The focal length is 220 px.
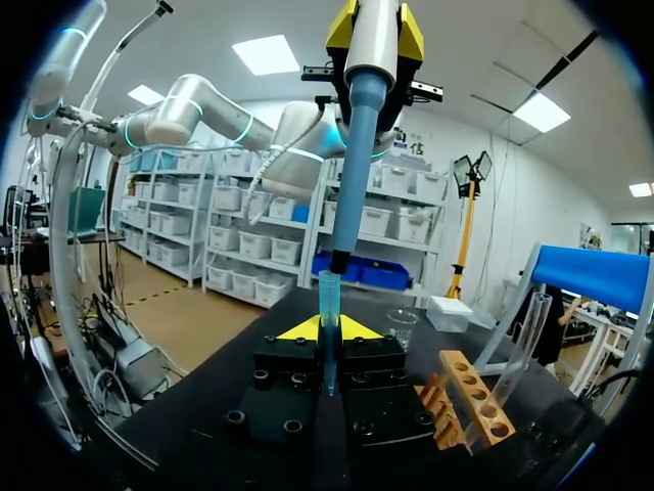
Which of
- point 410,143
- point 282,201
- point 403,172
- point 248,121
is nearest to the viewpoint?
point 248,121

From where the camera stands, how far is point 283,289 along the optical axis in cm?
201.3

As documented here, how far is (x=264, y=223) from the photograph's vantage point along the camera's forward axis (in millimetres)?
2510

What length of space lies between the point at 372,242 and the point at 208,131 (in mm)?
2861

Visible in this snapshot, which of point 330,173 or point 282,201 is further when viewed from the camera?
point 330,173

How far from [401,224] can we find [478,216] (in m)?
1.209

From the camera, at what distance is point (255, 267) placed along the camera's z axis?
2352 millimetres

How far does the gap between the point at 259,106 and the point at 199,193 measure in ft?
4.972

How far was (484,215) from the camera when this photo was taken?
2.103 metres

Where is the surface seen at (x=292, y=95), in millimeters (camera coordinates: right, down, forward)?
(-522, -1943, 2432)

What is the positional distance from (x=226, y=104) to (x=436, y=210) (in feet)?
6.787

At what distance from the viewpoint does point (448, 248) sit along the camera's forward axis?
7.192 ft

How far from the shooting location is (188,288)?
204.7 centimetres

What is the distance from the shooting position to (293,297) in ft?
2.047

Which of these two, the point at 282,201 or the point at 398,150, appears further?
the point at 398,150

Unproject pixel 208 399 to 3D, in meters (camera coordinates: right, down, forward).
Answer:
(-0.151, 0.198, 0.178)

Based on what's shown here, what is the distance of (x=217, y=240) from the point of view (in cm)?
204.1
